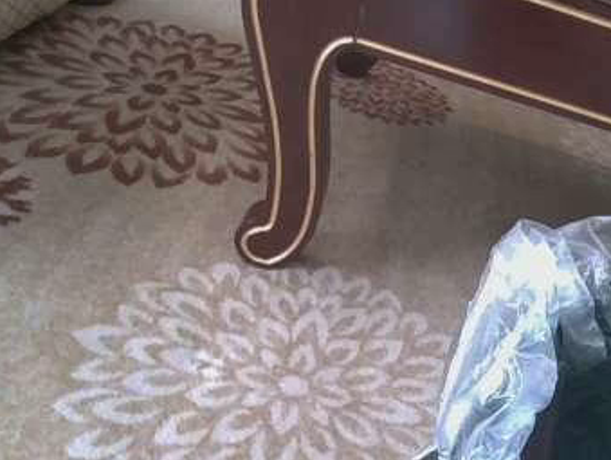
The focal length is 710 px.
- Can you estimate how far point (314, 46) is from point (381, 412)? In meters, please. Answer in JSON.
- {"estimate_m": 0.386}
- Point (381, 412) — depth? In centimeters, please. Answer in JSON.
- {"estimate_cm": 74.4}
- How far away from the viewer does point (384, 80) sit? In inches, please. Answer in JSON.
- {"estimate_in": 58.6}
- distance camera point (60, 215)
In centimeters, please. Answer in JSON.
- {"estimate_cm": 92.0}
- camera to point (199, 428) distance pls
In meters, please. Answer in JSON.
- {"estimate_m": 0.688}
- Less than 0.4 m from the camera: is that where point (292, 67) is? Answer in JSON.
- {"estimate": false}
